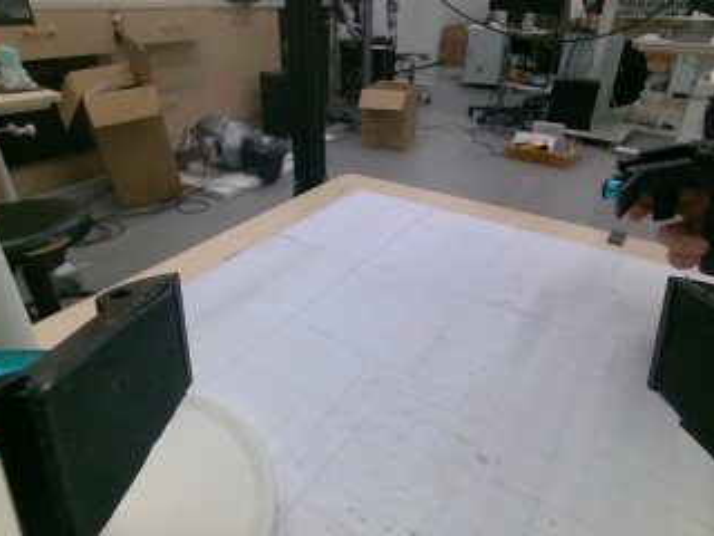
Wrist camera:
Q1. Which object, the spot at pixel x=110, y=130 or the spot at pixel x=494, y=403, has more distance to the camera?
A1. the spot at pixel x=110, y=130

Q2. If you measured straight from the spot at pixel x=284, y=324 to the spot at pixel x=494, y=403 with a ruler, what would you get? Use centimetres.
A2. ~19.9 centimeters

Q3. From the camera's point of view, how much farther is the spot at pixel x=438, y=34 than the spot at pixel x=284, y=324? Use centimetres.
A3. ~496.1 centimeters

Q4. Find the distance between the spot at pixel x=1, y=34 and the spot at pixel x=616, y=391. Use centimetres.
A4. ~278.4 centimeters

Q5. Could you estimate how far the spot at pixel x=616, y=391 is from the camera? Use centimetres.
A5. ~37.9 centimeters

